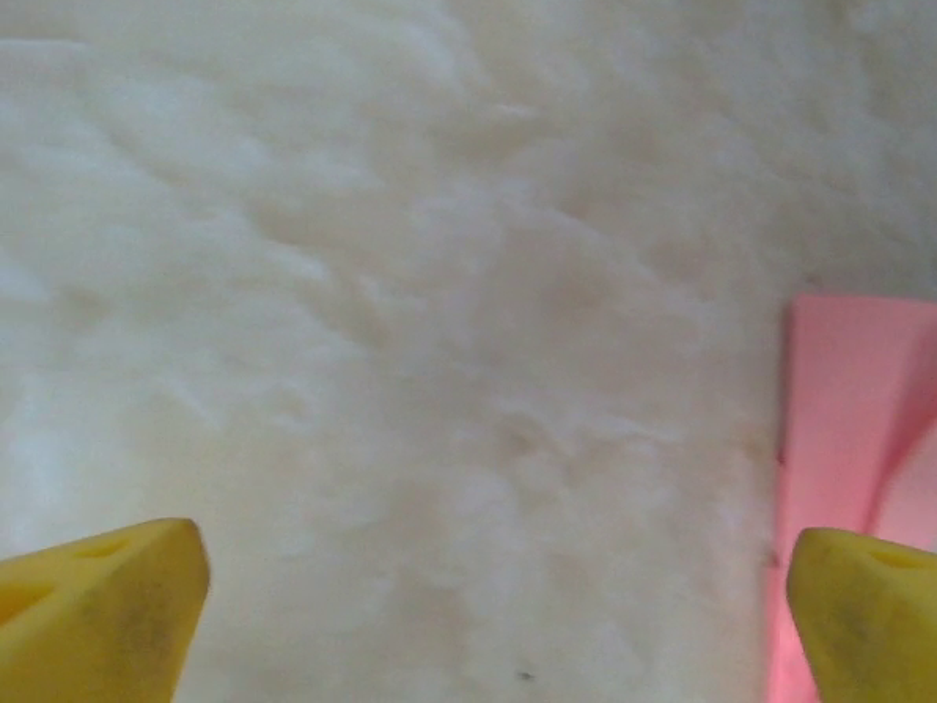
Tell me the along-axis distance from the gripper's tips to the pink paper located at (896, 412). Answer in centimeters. The pink paper located at (896, 412): 12.2 centimeters.
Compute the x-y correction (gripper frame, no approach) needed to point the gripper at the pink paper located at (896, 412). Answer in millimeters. It's 148 millimeters right and 55 millimeters down.
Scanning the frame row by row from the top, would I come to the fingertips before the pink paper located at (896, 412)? No.
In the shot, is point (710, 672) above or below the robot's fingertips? In the shot, point (710, 672) is below the robot's fingertips.
